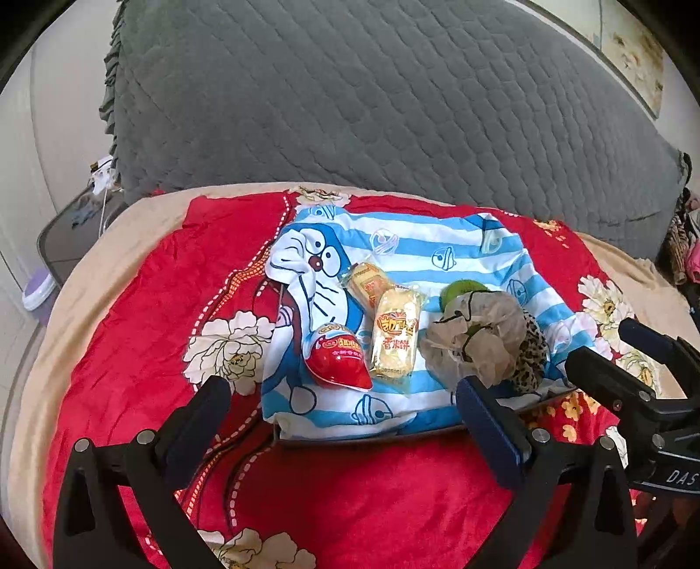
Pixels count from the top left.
How far from the camera would you say point (537, 240) is?
A. 10.0 inches
B. 25.4 inches
C. 6.3 inches
D. 15.9 inches
D
I want to know how far the red toy egg seen at (339, 361) is from the camera.
A. 3.8 inches
B. 7.9 inches
B
The pale scrunchie seen at (477, 334) — depth?
A. 7.9 inches
B. 4.1 inches
C. 29.8 inches
D. 15.4 inches
A
What's the camera-distance offset of the leopard-print scrunchie seen at (533, 349) beyond the red blanket seen at (350, 494)?
A. 1.0 inches
B. 0.5 inches
C. 2.1 inches
D. 4.5 inches
C
Is point (533, 345) nearer to the point the photo was taken from than the grey quilted headboard seen at (372, 95)?
A. No
B. Yes
B
Are the camera and the blue-striped Doraemon cloth seen at (438, 249) separated by more than 20 inches?
A. No
B. Yes
A
What depth would a depth sensor at the camera report for point (368, 401)?
A. 18.4 inches
B. 8.5 inches
C. 39.6 inches
D. 4.0 inches
B
Report the depth value at point (376, 435).
A. 3.9 inches
B. 2.1 inches
C. 7.1 inches
D. 12.9 inches
C
